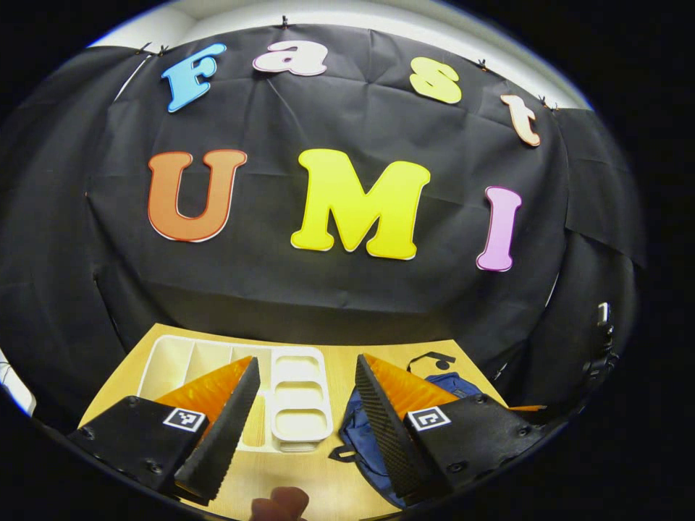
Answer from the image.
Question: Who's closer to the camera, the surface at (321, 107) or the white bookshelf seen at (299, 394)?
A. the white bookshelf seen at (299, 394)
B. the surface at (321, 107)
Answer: A.

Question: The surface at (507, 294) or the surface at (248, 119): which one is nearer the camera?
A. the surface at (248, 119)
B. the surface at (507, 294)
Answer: A.

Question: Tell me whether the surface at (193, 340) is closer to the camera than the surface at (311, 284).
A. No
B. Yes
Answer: B.

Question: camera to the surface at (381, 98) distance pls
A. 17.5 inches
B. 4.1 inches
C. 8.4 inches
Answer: A.

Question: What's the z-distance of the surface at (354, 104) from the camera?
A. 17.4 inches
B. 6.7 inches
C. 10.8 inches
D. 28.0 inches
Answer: A.

